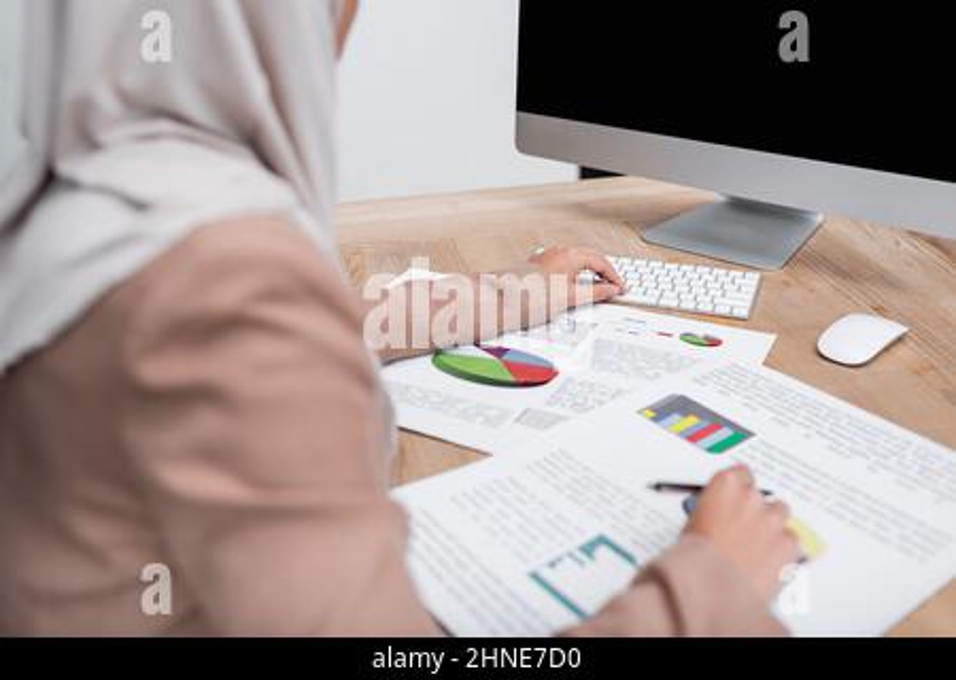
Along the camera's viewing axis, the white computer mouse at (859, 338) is 52.5 inches out.
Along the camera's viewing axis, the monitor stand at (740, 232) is 63.9 inches out.
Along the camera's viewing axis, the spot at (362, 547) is 35.6 inches out.
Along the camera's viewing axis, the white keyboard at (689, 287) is 57.5 inches out.
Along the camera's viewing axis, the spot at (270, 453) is 34.9 inches out.
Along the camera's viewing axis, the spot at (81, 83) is 38.0 inches out.
